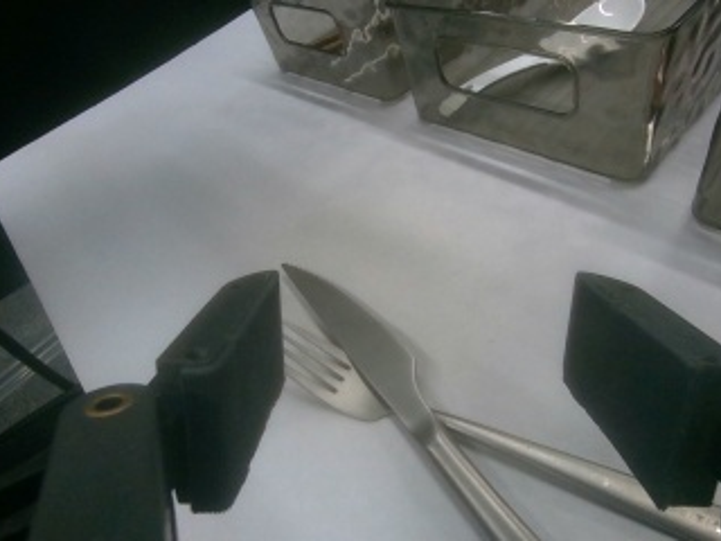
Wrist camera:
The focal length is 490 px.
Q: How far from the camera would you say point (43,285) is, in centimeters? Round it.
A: about 33 centimeters
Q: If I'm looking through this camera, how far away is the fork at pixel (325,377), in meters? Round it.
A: about 0.21 meters
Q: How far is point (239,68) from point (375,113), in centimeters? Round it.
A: about 19 centimeters
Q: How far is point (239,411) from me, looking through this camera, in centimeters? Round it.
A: about 7 centimeters
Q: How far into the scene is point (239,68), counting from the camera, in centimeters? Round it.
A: about 46 centimeters
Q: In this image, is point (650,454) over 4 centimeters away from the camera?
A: yes
